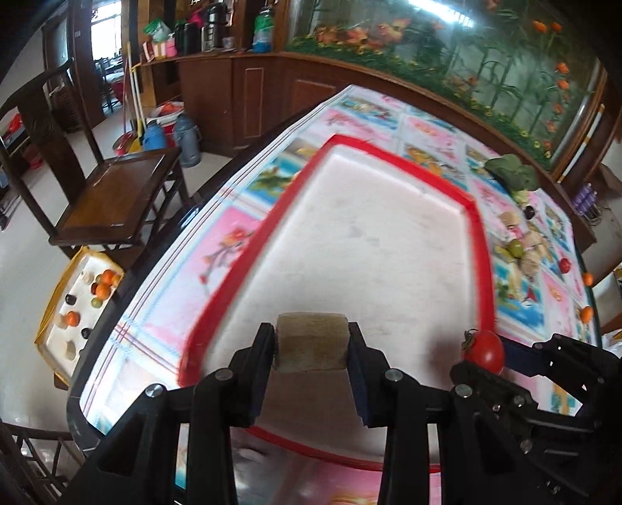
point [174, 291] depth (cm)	15.0
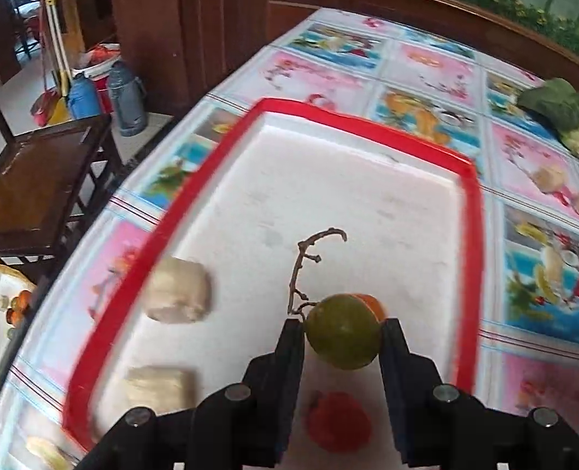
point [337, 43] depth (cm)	43.2
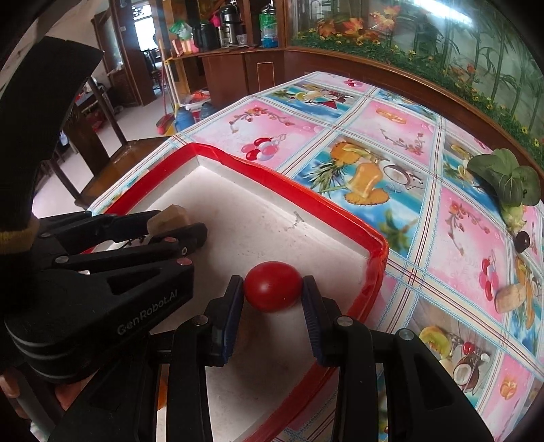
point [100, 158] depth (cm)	66.0
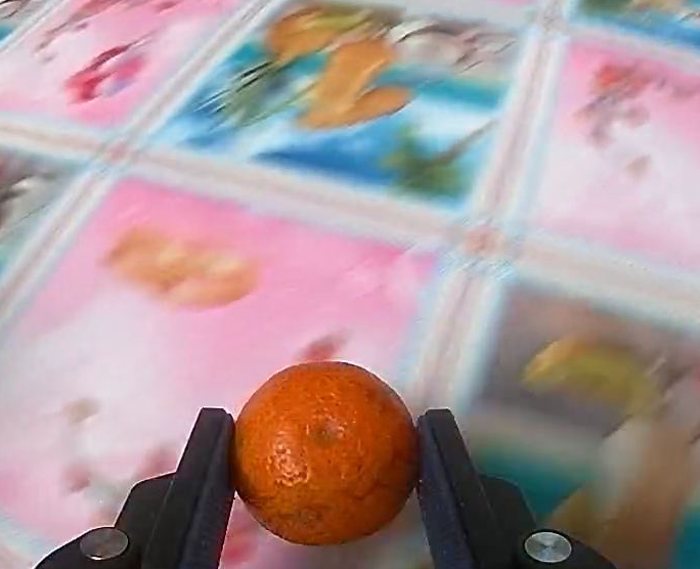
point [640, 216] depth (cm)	19.8
